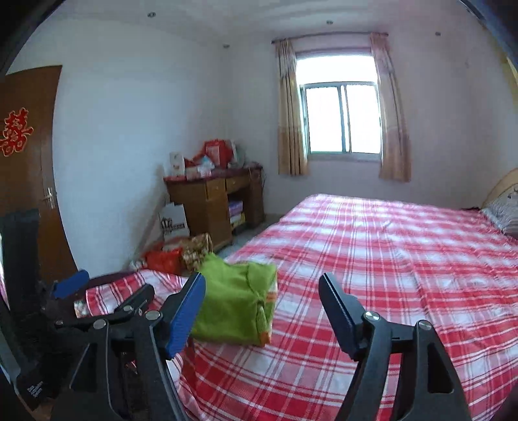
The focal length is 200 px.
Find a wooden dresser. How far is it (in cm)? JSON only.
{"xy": [206, 198], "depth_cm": 176.0}
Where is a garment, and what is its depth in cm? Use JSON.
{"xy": [236, 312], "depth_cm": 38.1}
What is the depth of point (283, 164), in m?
2.40
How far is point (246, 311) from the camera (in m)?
0.38
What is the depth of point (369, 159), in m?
2.02
